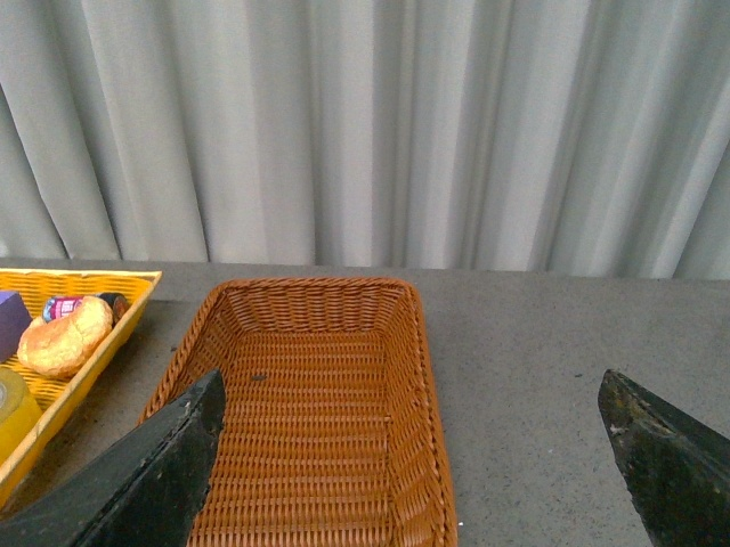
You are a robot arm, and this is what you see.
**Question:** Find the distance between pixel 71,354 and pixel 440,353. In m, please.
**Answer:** 0.405

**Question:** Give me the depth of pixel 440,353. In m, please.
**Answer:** 0.541

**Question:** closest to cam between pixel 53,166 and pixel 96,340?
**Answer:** pixel 96,340

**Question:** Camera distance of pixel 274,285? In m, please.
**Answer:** 0.543

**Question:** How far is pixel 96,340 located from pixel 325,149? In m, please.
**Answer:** 0.382

